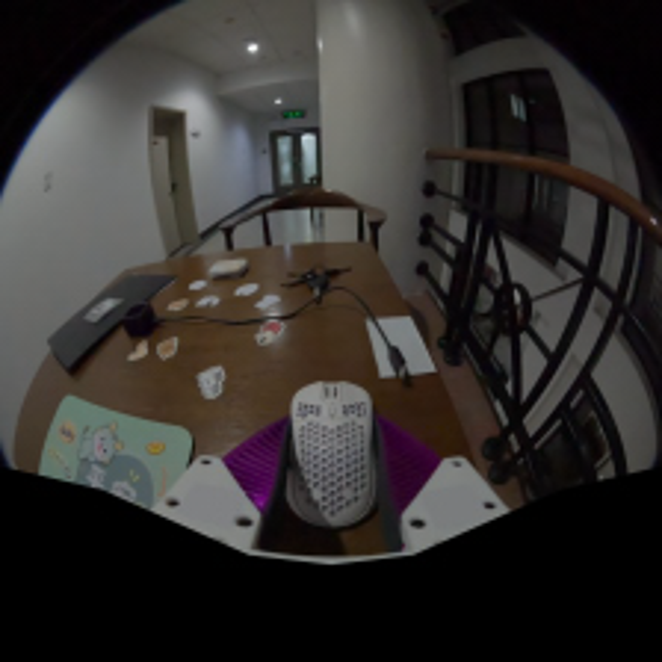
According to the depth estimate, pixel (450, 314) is 43 inches from the camera.
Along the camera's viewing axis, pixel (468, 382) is 40 inches out.
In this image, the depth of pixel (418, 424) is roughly 8 inches.
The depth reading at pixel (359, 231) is 46 inches.
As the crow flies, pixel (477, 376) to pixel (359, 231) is 34 inches.
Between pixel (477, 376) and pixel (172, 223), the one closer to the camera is pixel (477, 376).
